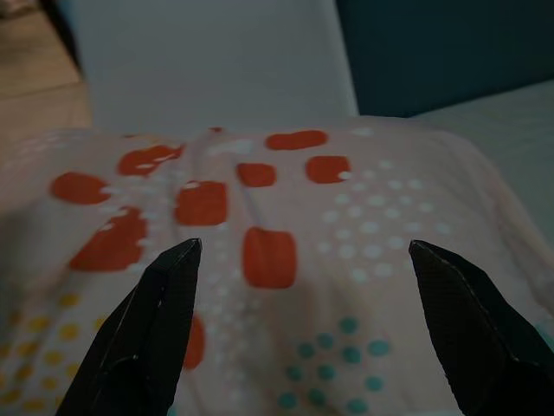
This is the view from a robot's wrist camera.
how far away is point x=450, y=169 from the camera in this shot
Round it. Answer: 33 cm.
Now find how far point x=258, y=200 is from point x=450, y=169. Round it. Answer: 19 cm.
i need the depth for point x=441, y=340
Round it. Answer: 9 cm.
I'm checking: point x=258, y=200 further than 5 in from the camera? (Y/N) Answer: Y.
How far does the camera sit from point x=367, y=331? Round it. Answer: 27 cm.
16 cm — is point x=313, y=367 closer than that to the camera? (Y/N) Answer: N.
